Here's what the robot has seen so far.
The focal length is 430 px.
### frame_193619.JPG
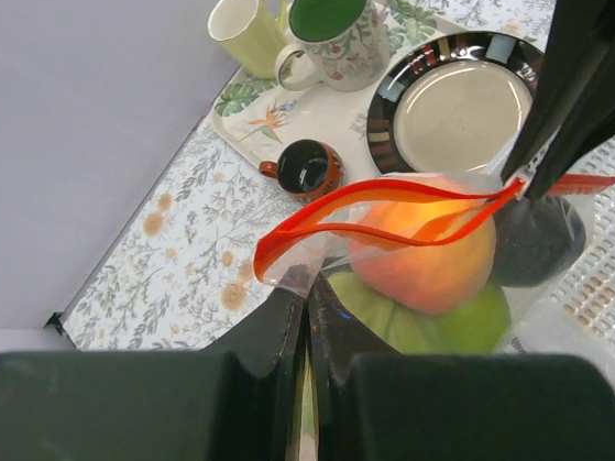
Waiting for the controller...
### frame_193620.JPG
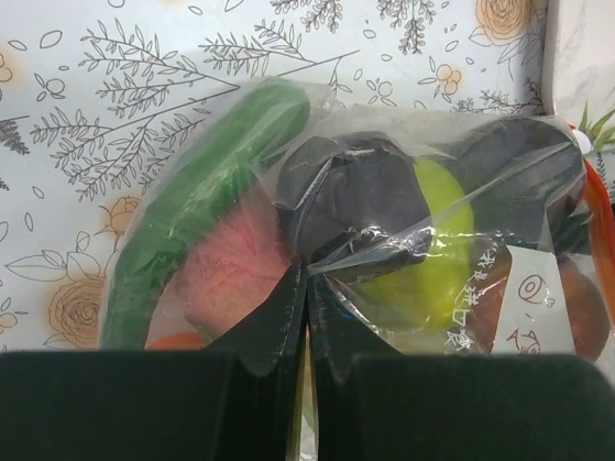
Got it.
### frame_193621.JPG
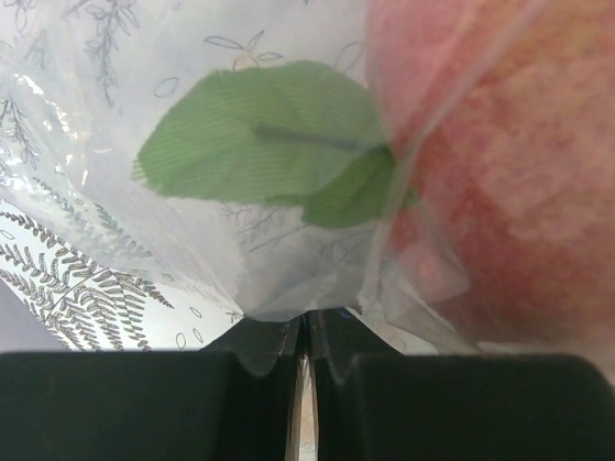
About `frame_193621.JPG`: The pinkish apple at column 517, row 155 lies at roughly 10.4 centimetres from the camera.
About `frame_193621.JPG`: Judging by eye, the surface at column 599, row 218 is 10.3 centimetres from the camera.
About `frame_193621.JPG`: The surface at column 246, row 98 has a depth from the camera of 12.7 centimetres.
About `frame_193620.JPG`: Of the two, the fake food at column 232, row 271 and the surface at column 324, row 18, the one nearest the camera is the fake food at column 232, row 271.
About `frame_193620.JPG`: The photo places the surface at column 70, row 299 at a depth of 21.9 centimetres.
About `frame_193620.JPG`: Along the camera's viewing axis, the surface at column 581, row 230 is 17.8 centimetres out.
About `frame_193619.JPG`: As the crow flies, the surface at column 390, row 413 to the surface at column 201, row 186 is 67.2 centimetres.
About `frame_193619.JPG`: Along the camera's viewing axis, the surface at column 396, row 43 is 58.6 centimetres out.
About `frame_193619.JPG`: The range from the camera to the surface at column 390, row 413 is 3.1 centimetres.
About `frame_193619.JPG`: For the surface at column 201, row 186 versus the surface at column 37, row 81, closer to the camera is the surface at column 37, row 81.
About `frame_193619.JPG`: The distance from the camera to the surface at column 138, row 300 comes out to 67.3 centimetres.
